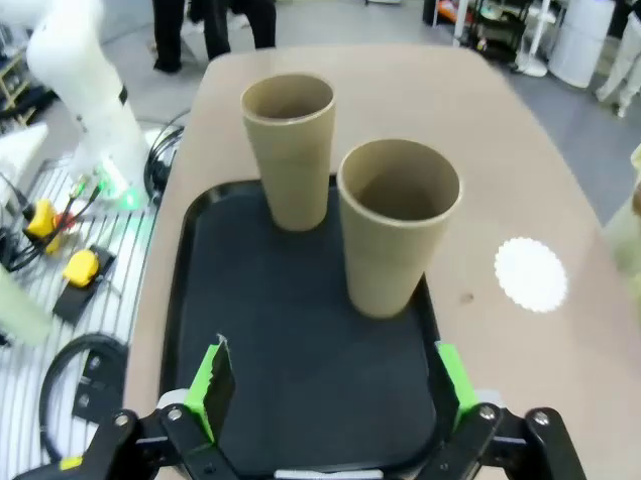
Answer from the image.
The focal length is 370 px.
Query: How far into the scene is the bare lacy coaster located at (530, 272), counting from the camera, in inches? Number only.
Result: 14.6
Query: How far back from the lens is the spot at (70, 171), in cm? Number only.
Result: 61.5
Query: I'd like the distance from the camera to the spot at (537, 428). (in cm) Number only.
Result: 7.8
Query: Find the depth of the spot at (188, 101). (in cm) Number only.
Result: 214.4
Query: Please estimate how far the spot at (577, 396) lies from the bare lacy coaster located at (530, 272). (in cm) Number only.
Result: 15.3
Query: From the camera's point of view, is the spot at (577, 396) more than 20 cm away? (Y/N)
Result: Y.
